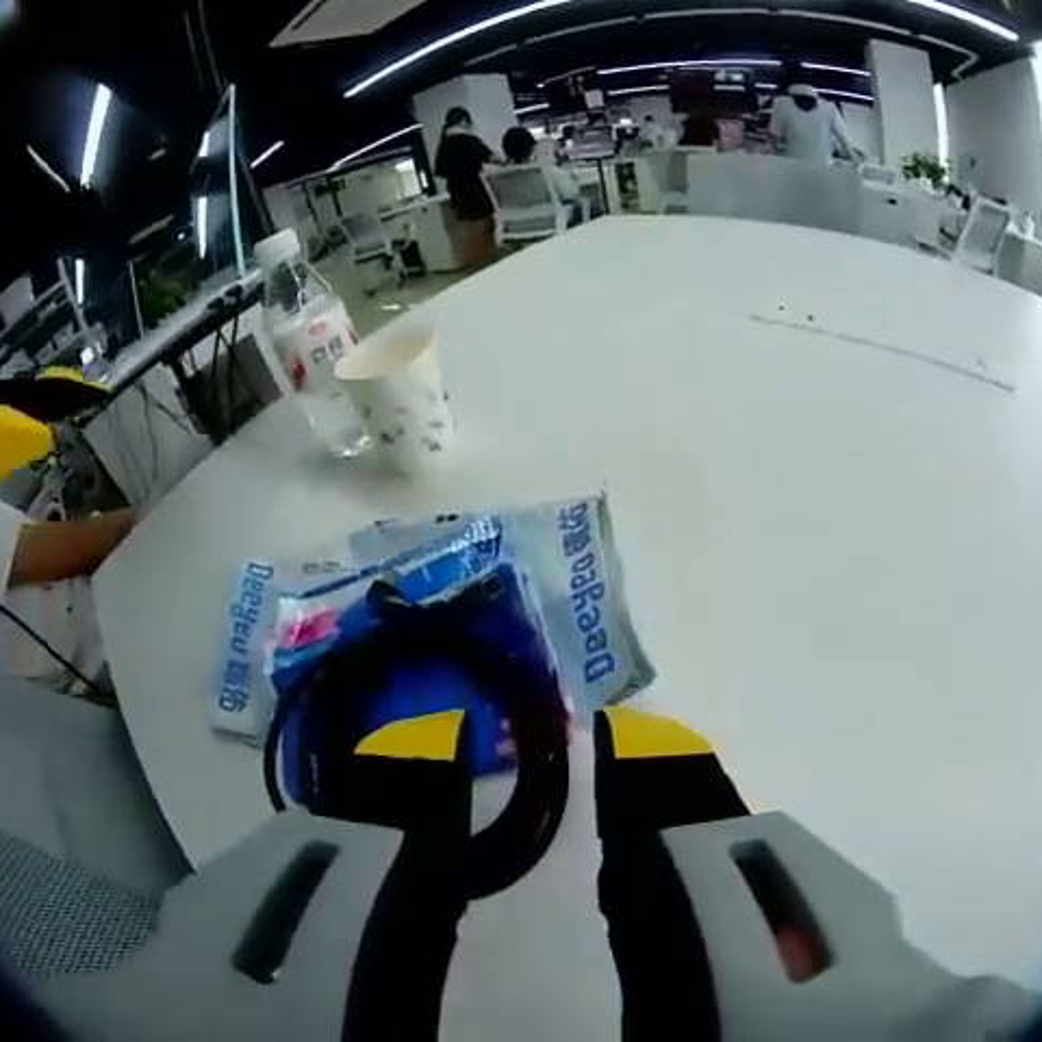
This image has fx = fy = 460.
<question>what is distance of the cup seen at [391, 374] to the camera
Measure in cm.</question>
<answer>That's 23.3 cm.</answer>
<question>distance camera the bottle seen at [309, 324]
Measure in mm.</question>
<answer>That's 260 mm.</answer>
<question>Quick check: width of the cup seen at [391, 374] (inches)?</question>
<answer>About 2.1 in across.</answer>
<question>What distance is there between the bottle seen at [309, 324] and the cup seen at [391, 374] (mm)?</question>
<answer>The distance is about 88 mm.</answer>
